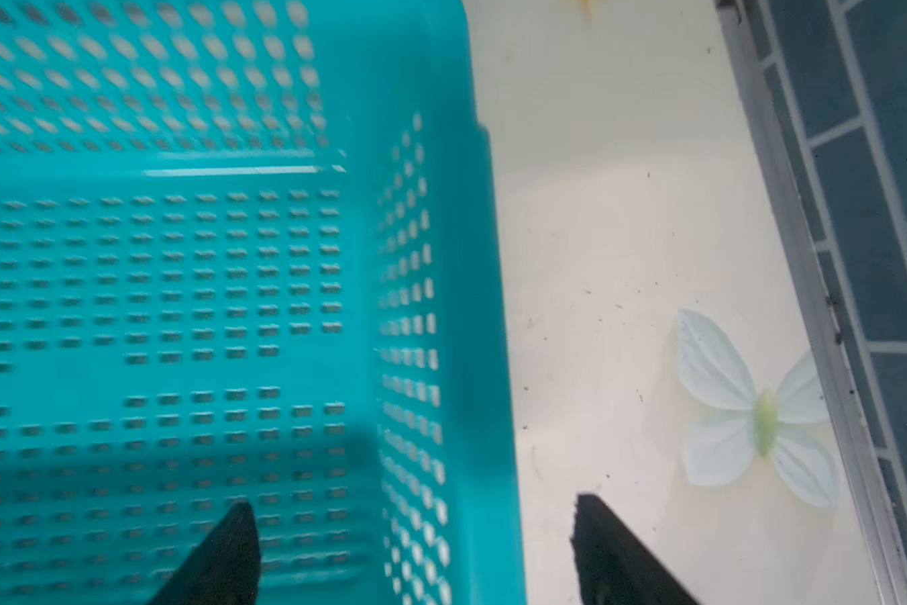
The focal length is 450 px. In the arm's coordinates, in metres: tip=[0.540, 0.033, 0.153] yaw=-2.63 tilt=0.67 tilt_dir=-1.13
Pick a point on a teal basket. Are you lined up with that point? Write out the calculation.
Teal basket: at (127, 279)
Spot straight below the gripper: (394, 443)
Offset right in the image ≈ -0.129 m
Offset up in the image ≈ 0.065 m
Image right, in the arm's axes = (cos(yaw), sin(yaw)) = (cos(-2.63), sin(-2.63)) = (-0.872, -0.490)
Image up, in the arm's axes = (-sin(yaw), cos(yaw)) = (0.490, -0.872)
Move = offset right × image right + offset up × image up = -0.129 × (-0.872, -0.490) + 0.065 × (0.490, -0.872) = (0.144, 0.007) m
Goal = tip + move = (0.540, 0.033) + (0.144, 0.007) = (0.684, 0.040) m
Distance to move = √(0.144² + 0.007²) = 0.144 m
Lined up (within 0.02 m)? 0.144 ≥ 0.02, so no
